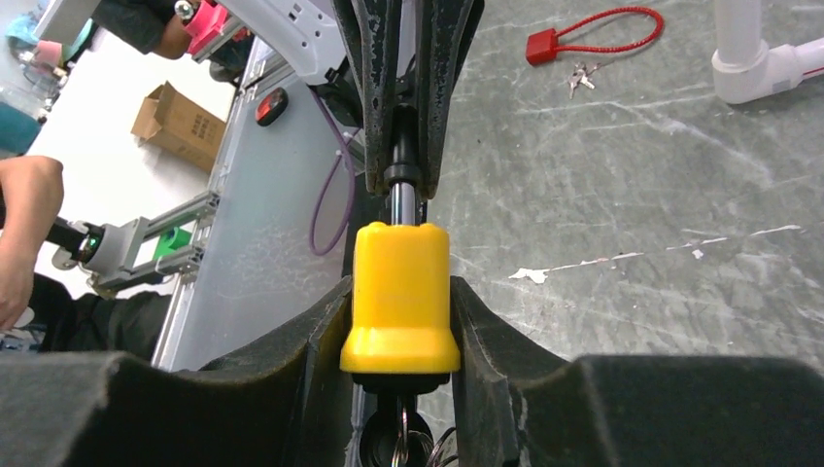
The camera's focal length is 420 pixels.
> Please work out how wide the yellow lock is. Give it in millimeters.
approx. 23 millimetres
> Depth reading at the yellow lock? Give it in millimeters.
approx. 94 millimetres
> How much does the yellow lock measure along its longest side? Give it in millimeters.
approx. 33 millimetres
